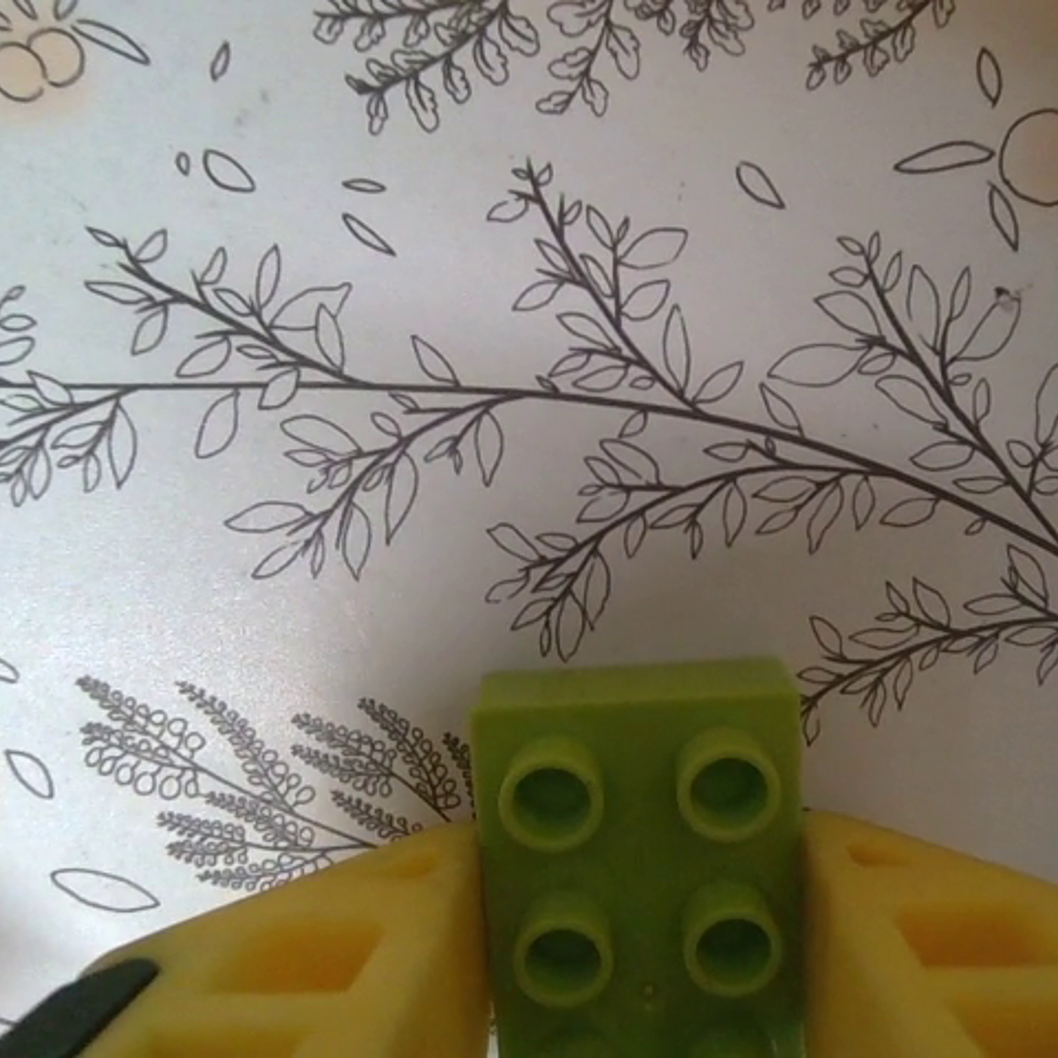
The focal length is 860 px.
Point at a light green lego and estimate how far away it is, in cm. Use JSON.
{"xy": [642, 772], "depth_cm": 8.0}
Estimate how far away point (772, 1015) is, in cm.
8.4
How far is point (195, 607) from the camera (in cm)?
8.7
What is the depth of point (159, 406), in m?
0.08
